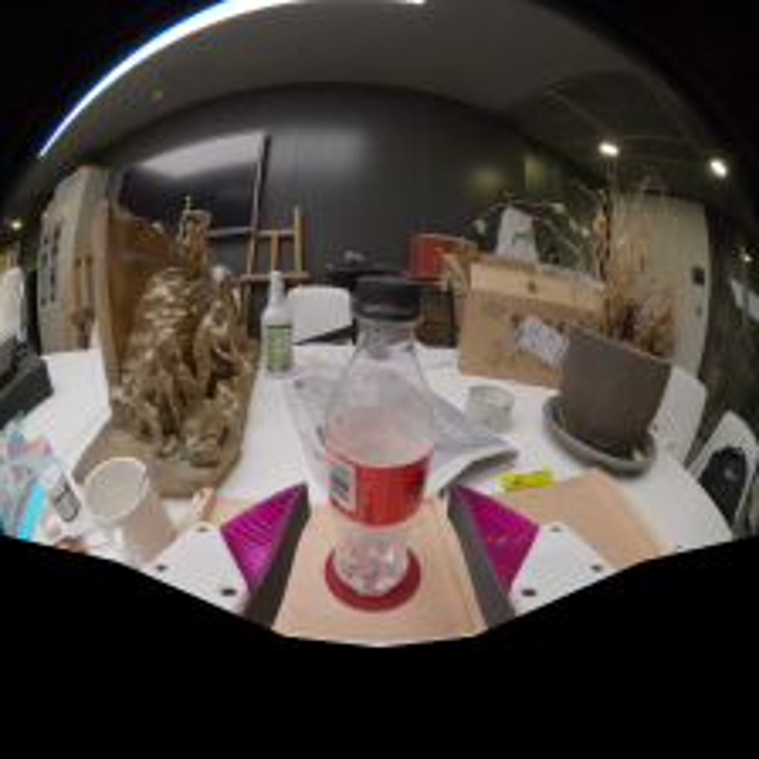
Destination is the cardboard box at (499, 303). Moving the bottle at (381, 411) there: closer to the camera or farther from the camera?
Farther.
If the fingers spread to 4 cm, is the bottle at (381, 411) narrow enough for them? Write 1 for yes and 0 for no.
0
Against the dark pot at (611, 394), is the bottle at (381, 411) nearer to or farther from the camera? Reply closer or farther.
Closer.
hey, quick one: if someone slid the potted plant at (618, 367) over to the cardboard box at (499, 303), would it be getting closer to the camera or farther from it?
Farther.
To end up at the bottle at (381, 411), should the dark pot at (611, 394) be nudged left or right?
Left.
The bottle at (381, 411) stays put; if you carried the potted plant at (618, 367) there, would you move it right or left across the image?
Left.
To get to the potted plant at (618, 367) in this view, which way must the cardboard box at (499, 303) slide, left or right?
Right.
